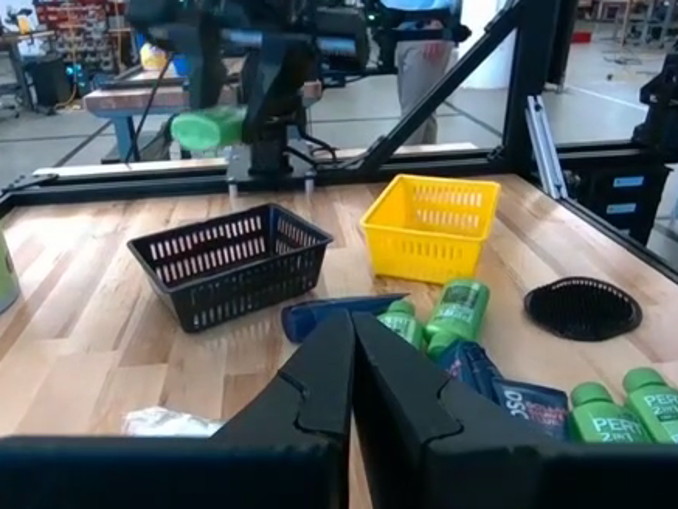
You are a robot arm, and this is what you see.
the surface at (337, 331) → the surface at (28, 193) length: 73.7cm.
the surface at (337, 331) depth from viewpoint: 9.3cm.
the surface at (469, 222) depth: 56.3cm.
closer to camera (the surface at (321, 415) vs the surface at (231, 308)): The surface at (321, 415).
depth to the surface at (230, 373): 36.5cm.
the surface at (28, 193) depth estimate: 67.9cm.
